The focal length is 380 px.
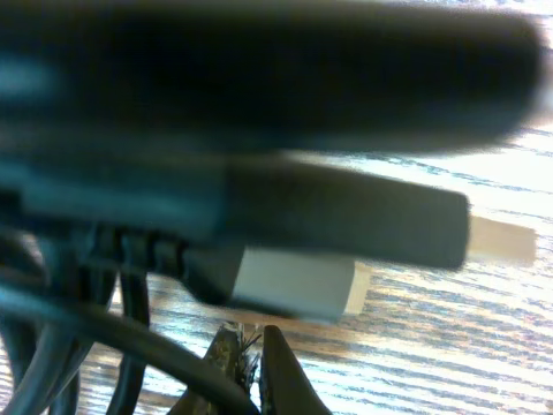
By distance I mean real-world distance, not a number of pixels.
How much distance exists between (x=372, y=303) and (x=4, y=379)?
0.119 meters

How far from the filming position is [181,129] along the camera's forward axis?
87mm

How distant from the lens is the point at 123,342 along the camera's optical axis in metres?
0.081

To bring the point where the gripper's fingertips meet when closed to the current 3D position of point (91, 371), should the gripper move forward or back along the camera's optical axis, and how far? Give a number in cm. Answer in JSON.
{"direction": "forward", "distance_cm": 1.9}

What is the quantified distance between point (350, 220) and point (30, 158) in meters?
0.076

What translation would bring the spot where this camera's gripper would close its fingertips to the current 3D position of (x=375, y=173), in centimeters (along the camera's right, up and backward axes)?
(3.2, 4.4, -1.0)

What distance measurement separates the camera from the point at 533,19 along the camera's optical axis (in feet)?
0.326

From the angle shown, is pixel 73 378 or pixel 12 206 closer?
pixel 12 206

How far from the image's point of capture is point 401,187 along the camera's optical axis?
0.294 ft

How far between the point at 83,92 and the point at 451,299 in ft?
0.357

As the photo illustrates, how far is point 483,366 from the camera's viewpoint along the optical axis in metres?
0.106

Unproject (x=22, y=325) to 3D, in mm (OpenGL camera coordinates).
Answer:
(-80, -37, -113)

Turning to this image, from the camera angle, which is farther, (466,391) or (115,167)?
(466,391)

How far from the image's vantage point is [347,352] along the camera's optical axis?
108mm

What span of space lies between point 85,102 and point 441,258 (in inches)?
3.67

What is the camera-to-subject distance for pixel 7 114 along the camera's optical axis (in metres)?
0.083

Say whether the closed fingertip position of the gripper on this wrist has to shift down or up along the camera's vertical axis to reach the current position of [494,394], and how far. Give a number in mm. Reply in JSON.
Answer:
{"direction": "down", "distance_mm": 18}

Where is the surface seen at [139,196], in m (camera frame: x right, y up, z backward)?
(-0.031, 0.002, -0.084)

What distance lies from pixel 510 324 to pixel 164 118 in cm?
10.7

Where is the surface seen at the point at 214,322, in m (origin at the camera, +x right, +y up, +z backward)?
(-0.018, -0.034, -0.110)

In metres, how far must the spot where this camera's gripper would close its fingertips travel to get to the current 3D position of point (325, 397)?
0.032

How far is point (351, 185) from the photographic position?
89 millimetres

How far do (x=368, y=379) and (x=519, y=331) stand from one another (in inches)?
1.71

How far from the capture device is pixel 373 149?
10.5cm
